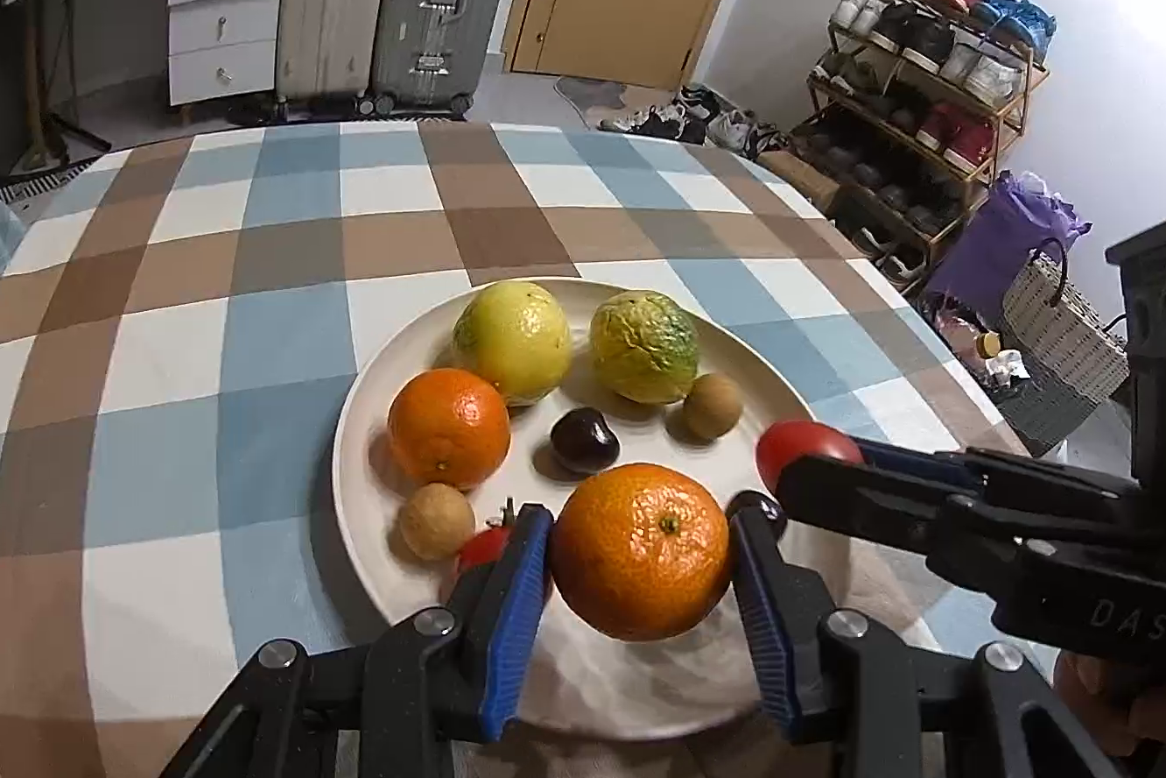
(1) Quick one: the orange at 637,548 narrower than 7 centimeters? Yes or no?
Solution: Yes.
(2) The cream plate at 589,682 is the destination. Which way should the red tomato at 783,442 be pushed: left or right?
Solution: Left.
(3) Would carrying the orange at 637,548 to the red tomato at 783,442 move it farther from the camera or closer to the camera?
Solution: Farther.
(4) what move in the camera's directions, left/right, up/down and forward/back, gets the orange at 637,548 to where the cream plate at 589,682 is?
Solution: Left: 1.6 centimeters, down: 6.4 centimeters and forward: 5.0 centimeters.
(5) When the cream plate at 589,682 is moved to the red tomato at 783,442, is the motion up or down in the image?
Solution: Up.
